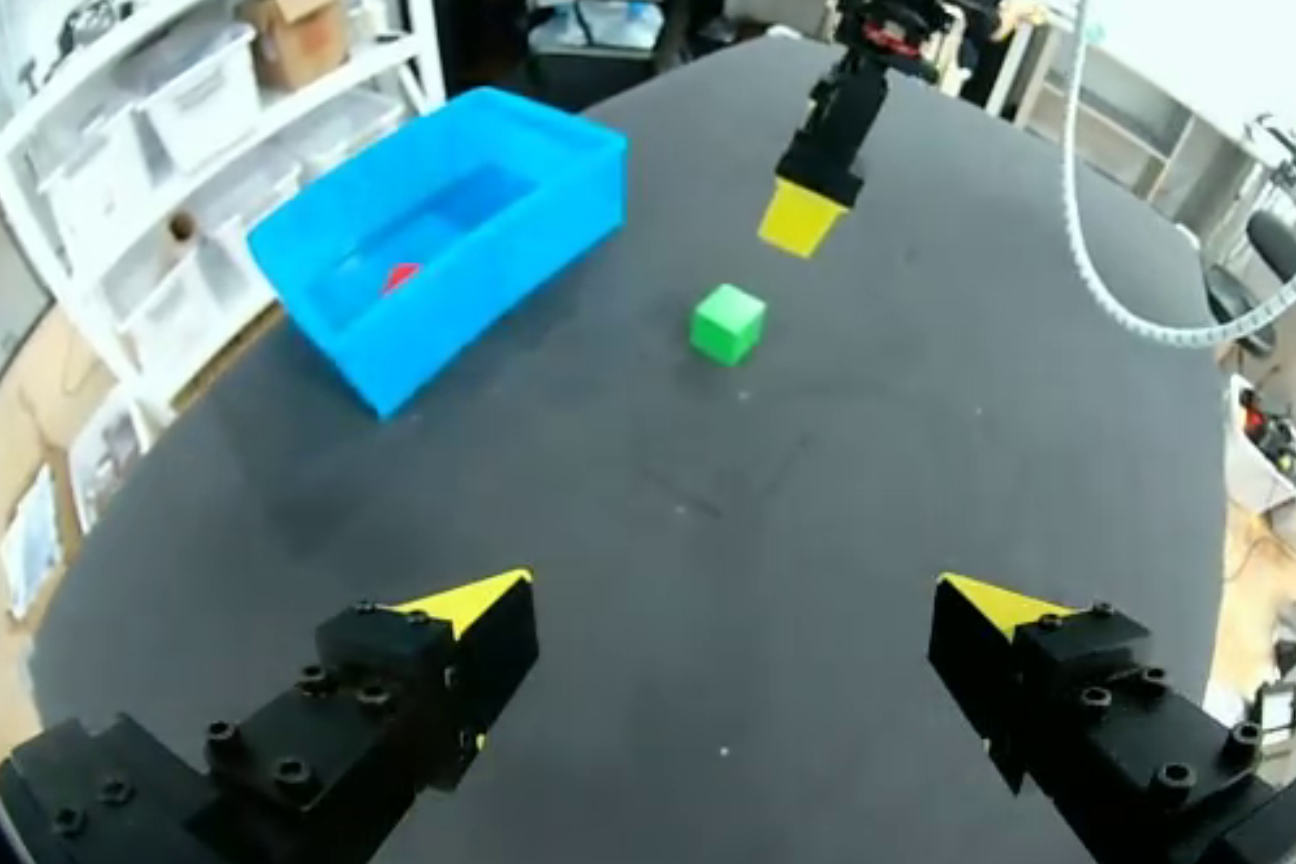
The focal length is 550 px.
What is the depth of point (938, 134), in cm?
56.1
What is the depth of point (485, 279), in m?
0.291
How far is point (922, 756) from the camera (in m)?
0.201
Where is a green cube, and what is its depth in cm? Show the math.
Position in the image: (729, 321)
Edge pixels: (710, 356), (744, 289)
Apparent span = sqrt((744 - 710)^2 + (356 - 289)^2) = 75 px
True span ≈ 4.4 cm
Depth = focal length * true span / apparent span = 550 * 4.4 / 75 = 32.3 cm
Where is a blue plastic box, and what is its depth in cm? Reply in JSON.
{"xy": [503, 277], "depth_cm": 30.3}
